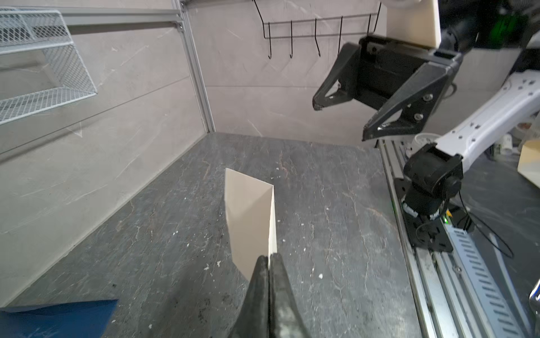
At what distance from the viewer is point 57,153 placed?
16.68 inches

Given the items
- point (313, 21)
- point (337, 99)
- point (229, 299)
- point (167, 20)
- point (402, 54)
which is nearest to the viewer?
point (402, 54)

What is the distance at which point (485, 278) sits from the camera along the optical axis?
12.99 inches

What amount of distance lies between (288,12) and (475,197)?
27.39 inches

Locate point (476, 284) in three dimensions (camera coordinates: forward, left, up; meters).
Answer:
(0.324, -0.354, -0.199)

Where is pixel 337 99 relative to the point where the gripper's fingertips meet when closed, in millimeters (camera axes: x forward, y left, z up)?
(140, -85, 121)

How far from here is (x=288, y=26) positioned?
2.002 ft

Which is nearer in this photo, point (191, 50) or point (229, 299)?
point (229, 299)

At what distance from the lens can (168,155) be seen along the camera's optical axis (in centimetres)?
71.0

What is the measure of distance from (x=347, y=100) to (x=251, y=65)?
566mm

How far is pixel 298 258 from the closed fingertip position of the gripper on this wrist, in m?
0.324

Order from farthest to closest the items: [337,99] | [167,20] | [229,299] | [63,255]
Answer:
[167,20] > [63,255] > [229,299] > [337,99]

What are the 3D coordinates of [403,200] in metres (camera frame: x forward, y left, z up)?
(0.458, -0.325, -0.091)

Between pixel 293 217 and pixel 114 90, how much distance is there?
1.905 ft

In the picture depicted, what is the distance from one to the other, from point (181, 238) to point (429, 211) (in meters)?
0.553

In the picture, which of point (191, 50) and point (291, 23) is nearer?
point (291, 23)

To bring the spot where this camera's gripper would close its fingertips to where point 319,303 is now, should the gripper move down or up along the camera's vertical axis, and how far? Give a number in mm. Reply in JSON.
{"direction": "down", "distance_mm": 176}

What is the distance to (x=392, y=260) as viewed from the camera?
36.5 centimetres

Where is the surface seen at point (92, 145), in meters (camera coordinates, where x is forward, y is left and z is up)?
(0.483, 0.455, 0.034)

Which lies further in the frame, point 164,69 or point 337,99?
point 164,69

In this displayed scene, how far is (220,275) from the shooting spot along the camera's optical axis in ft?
1.208

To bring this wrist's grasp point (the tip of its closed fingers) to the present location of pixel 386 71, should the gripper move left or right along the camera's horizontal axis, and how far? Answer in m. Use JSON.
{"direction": "right", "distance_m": 0.129}

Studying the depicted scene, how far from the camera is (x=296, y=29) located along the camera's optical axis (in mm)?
609

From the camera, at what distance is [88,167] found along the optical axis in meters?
0.480

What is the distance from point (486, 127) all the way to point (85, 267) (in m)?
0.822

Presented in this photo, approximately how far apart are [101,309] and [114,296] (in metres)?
0.022

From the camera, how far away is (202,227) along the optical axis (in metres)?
0.461
